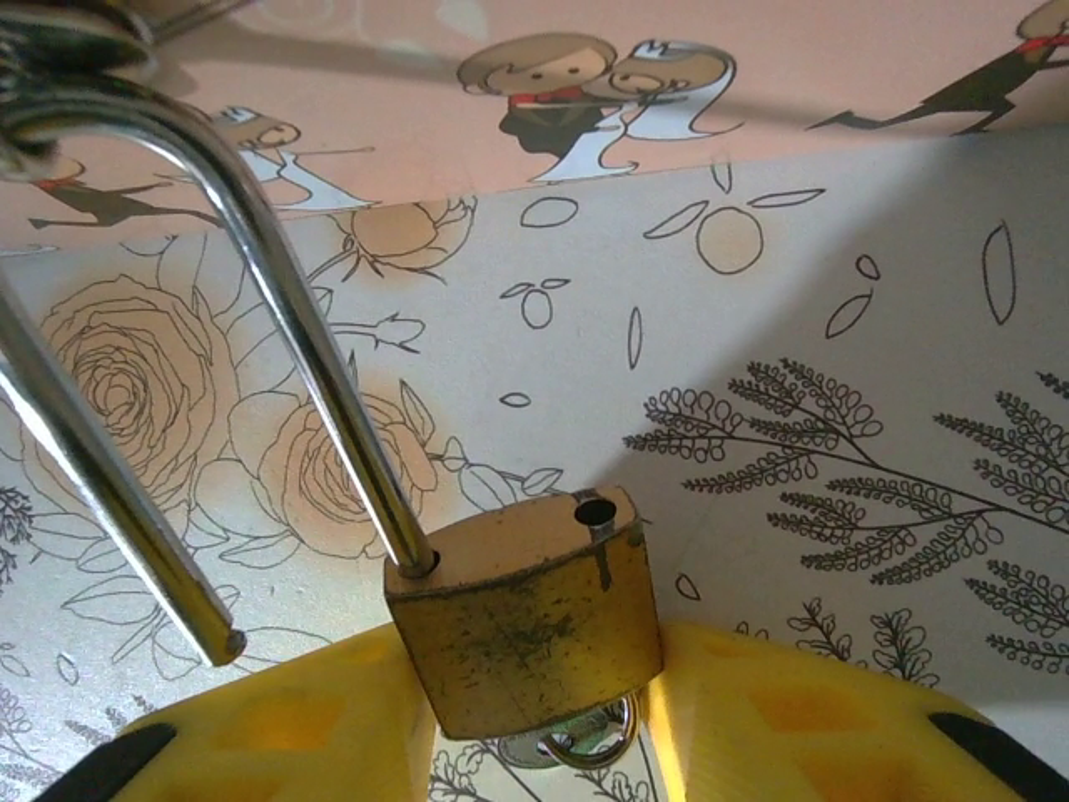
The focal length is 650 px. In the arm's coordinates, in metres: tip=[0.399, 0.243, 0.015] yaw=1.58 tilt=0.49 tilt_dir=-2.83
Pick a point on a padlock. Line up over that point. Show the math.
Padlock: pixel (528, 630)
Spot straight below the gripper: (547, 649)
Error right in the image: about 0.001 m
Error up in the image: about 0.009 m
Image right, in the arm's axes = (cos(yaw), sin(yaw)) = (cos(1.58), sin(1.58)) = (-0.009, 1.000)
Image up, in the arm's axes = (-sin(yaw), cos(yaw)) = (-1.000, -0.009)
Move = error right * image right + error up * image up = 0.001 * (-0.009, 1.000) + 0.009 * (-1.000, -0.009) = (-0.009, 0.001) m
Goal = tip + move = (0.399, 0.243) + (-0.009, 0.001) = (0.390, 0.244) m
Distance to move = sqrt((-0.009)^2 + 0.001^2) = 0.009 m
Lined up before moving (within 0.02 m)? 0.009 < 0.02, so yes
